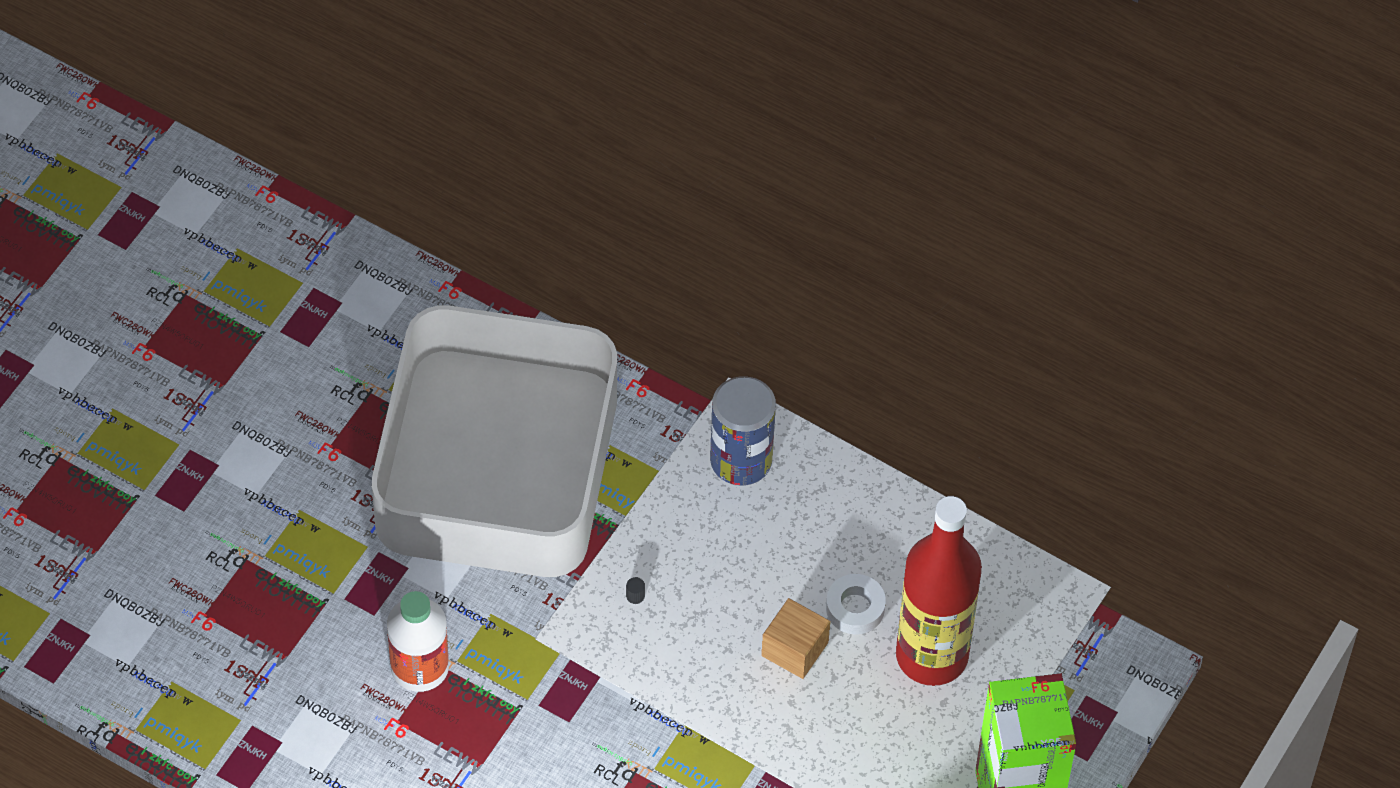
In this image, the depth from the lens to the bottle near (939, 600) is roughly 455 cm.
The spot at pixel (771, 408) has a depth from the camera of 473 cm.
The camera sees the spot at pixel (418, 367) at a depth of 489 cm.
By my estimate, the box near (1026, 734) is 446 cm from the camera.
